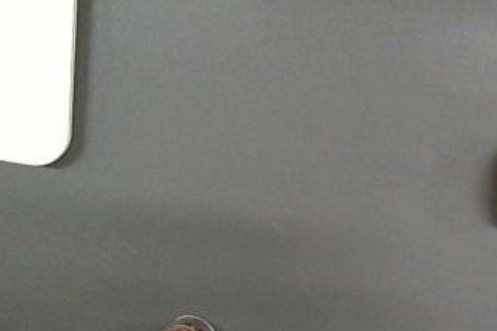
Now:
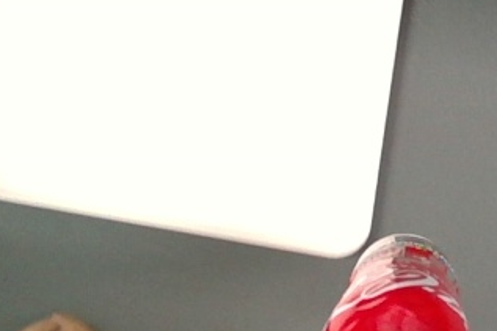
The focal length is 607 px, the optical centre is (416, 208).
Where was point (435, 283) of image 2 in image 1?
moved
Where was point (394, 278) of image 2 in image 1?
moved
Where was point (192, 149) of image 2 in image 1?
out of view
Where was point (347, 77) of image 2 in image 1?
out of view
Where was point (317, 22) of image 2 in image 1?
out of view
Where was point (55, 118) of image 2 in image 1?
out of view
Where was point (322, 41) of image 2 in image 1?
out of view
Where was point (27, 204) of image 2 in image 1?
out of view
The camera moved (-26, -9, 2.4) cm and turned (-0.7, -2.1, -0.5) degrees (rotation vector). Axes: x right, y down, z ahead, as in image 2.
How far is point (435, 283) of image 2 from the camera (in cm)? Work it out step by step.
In image 1: it moved, so can't triangulate
Depth ≈ 21.0 cm
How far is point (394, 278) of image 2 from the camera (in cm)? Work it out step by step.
In image 1: it moved, so can't triangulate
Depth ≈ 20.4 cm
